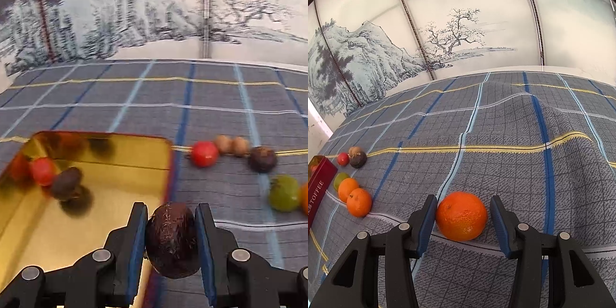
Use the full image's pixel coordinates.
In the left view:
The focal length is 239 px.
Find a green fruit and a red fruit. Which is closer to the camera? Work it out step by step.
Green fruit: at (285, 198), depth ≈ 21.3 cm
Red fruit: at (205, 154), depth ≈ 27.0 cm
Comparison: 21.3 < 27.0
Answer: green fruit
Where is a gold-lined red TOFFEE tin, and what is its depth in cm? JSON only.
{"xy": [18, 246], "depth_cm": 19.5}
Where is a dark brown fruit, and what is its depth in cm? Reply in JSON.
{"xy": [171, 240], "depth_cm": 9.8}
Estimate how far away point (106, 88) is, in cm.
46.2
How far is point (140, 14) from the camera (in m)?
0.613
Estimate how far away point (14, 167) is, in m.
0.228
